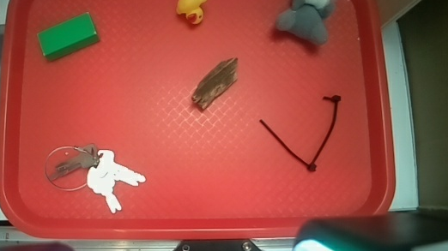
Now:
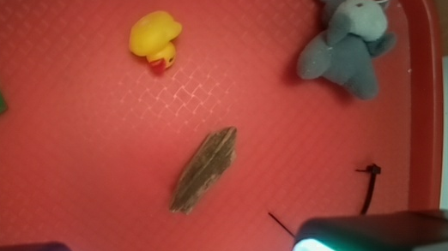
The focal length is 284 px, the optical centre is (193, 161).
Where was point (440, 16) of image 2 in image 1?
[374, 0]
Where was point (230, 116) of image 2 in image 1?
[235, 56]
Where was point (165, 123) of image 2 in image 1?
[193, 56]
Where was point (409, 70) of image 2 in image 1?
[358, 38]
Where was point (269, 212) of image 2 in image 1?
[260, 119]
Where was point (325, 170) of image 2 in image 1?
[301, 96]
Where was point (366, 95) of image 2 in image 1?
[319, 37]
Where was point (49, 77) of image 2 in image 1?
[128, 25]
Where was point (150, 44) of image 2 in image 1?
[189, 6]
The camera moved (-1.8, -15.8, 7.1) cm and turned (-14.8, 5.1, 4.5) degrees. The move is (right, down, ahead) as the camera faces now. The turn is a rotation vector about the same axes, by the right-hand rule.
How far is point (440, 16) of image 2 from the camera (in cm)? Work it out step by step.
Same point in image 1: (374, 0)
Lens distortion: too large to triangulate
Depth by eye: about 17.8 cm
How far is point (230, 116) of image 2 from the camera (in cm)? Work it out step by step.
Same point in image 1: (235, 56)
Lens distortion: small
Without the rotation = (235, 56) rotated by (14.8, -5.1, -4.5) degrees = (201, -40)
Parallax in y = -40 - 116 = -156 px
Pixels from centre = -40 - 161 = -201 px
Depth = (focal length * move down - pixels from centre * move ahead) / parallax = (284 * (-15.8) - (-201) * 7.1) / (-156) = (-4487.2 - (-1427.1)) / (-156) = -3060.1 / (-156) = 19.6 cm
